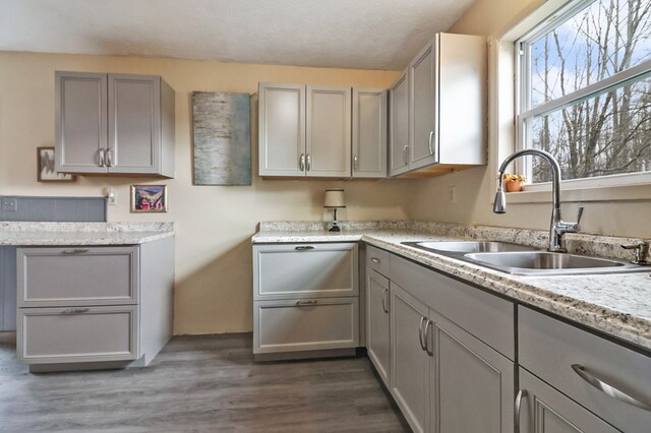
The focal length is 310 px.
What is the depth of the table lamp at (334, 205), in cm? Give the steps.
Edge pixels: (334, 189), (334, 231)
True size ≈ 35.7 cm
Size in pixels = 231 − 189 = 42 px
Depth = focal length × true size / size in pixels = 310 × 35.7 / 42 = 263.5 cm
